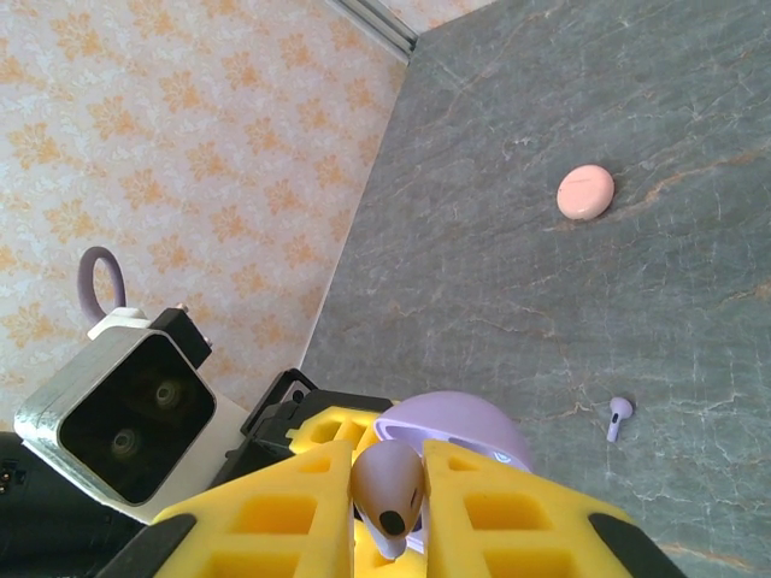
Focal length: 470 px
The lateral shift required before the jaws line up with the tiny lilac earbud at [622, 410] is 0.166 meters right.
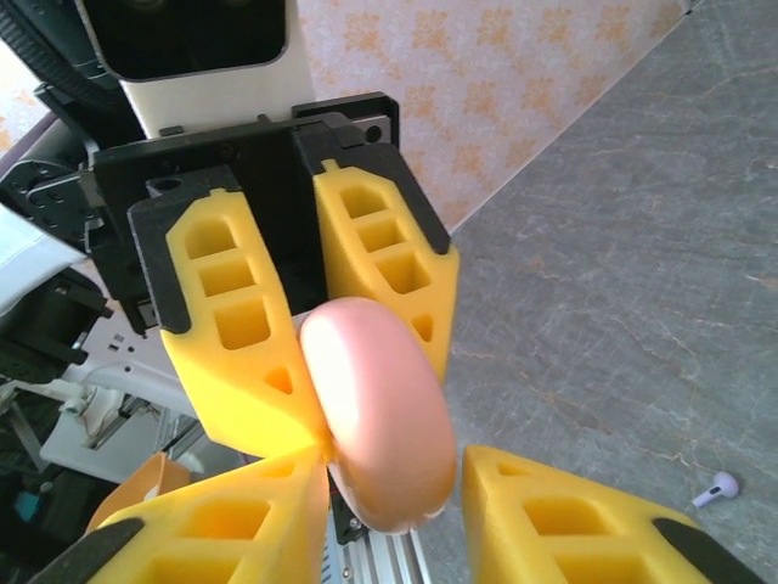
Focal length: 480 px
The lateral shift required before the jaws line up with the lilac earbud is 0.230 meters right.
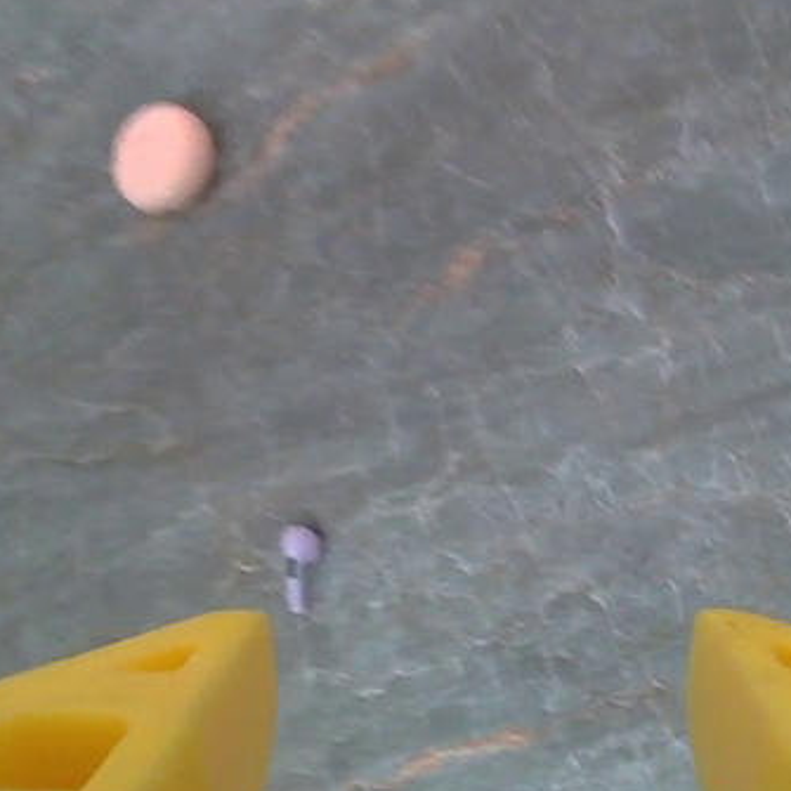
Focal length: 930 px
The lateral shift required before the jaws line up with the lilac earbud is 0.067 meters left.
